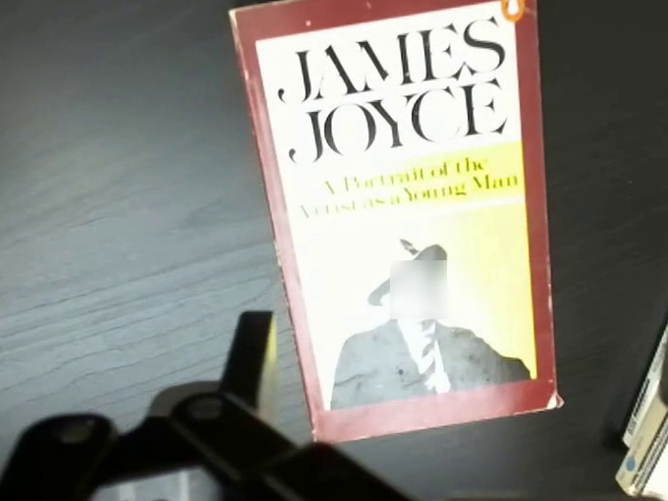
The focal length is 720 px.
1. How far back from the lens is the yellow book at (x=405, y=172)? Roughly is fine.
Approximately 262 millimetres
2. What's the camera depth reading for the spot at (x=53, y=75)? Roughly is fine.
Approximately 268 millimetres
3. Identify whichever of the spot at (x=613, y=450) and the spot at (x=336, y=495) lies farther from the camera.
The spot at (x=613, y=450)
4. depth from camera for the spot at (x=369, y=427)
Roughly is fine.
Approximately 298 millimetres
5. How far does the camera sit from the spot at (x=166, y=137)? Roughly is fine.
Approximately 278 millimetres
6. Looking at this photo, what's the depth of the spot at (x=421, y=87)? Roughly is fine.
Approximately 253 millimetres
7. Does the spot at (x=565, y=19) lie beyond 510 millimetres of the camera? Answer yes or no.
No
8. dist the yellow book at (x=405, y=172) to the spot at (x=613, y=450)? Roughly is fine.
Approximately 176 millimetres
